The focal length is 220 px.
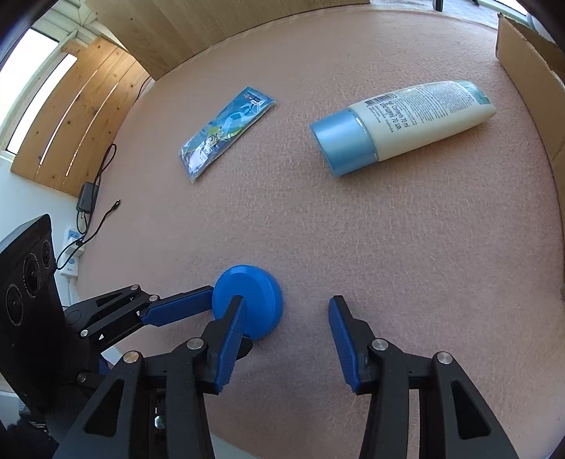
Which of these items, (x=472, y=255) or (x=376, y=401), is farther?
(x=472, y=255)

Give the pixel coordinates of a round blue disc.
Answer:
(249, 300)

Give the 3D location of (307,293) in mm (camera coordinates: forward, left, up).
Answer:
(130, -15, -38)

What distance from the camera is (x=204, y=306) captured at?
0.484 feet

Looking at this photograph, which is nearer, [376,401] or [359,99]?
[376,401]

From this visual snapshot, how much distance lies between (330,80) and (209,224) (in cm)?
16.9

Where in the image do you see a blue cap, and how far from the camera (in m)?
(345, 142), 0.117 m

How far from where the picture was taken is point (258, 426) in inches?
4.48

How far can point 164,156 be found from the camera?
0.252 metres

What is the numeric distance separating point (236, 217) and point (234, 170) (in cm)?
4.4

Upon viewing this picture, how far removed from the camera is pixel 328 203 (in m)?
0.139

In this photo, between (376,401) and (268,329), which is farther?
(268,329)

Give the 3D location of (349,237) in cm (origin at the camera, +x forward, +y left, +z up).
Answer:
(12.8, -4.0, -0.4)

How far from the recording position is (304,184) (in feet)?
0.494

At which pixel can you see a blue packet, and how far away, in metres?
[228, 133], 0.195 metres

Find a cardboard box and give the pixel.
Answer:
(532, 64)

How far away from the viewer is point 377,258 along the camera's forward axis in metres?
0.118

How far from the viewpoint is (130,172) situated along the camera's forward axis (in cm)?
29.9

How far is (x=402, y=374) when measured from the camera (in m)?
0.054

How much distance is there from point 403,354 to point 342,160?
0.103 m

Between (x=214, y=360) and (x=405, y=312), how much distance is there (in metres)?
0.098
